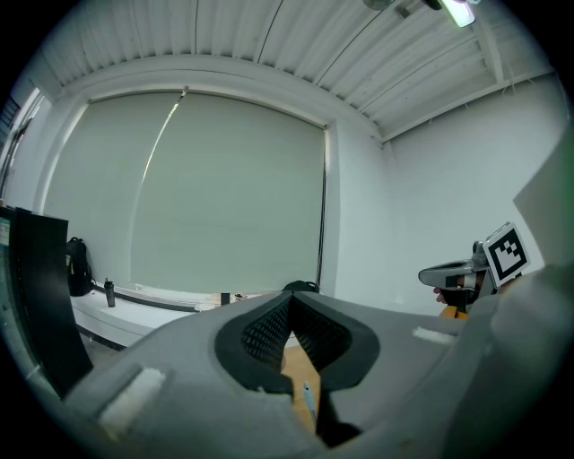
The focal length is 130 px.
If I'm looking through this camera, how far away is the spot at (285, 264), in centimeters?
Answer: 120.4 cm
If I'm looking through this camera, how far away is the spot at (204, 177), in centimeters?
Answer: 96.5 cm
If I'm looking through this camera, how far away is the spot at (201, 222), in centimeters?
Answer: 94.5 cm
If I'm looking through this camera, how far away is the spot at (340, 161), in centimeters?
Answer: 126.6 cm
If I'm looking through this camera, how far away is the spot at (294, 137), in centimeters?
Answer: 132.2 cm
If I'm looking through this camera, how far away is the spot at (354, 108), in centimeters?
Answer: 138.8 cm
